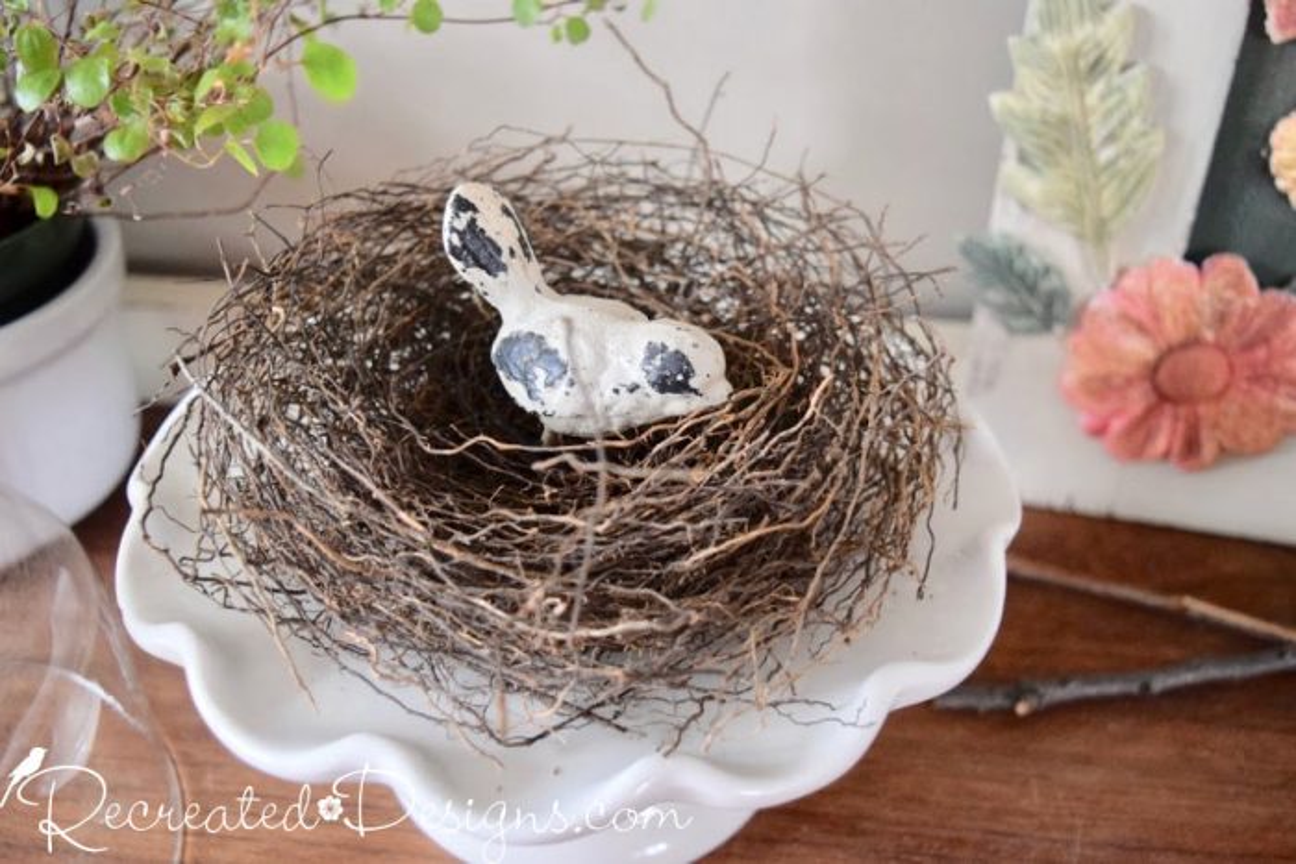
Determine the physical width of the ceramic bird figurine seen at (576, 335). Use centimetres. 3.4 centimetres
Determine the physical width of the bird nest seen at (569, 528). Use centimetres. 20.8 centimetres
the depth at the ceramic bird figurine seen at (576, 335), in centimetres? 49.9 centimetres
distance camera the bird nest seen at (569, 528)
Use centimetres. 48.6 centimetres
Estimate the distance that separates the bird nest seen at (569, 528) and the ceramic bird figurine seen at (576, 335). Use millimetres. 50 millimetres
